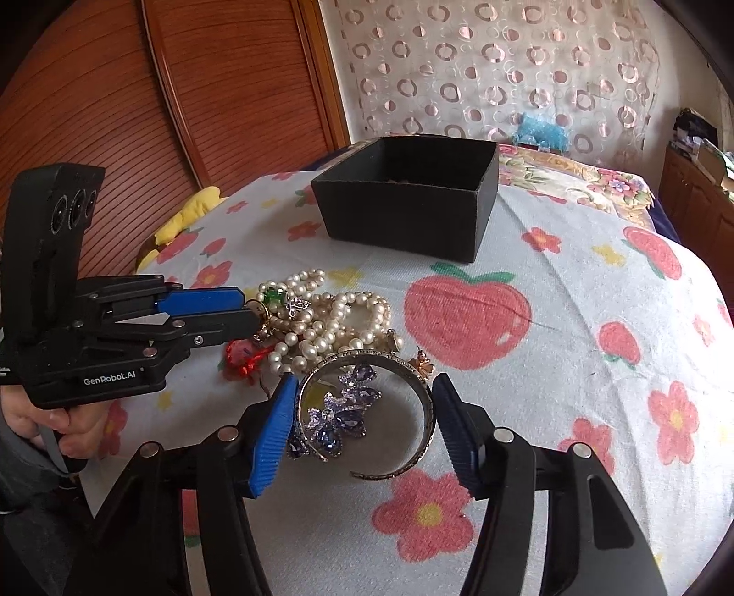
I'm trying to tell which is farther from the camera, the spot at <412, 378> or the wooden sliding door near <206, 91>.
A: the spot at <412, 378>
B: the wooden sliding door near <206, 91>
B: the wooden sliding door near <206, 91>
I'm trying to tell which is farther from the camera, the purple flower brooch near <339, 412> or the black open box near <408, 206>.
A: the purple flower brooch
B: the black open box
B: the black open box
I'm trying to tell which is farther from the camera, the spot at <227, 329> or the spot at <316, 423>.
A: the spot at <227, 329>
B: the spot at <316, 423>
A: the spot at <227, 329>
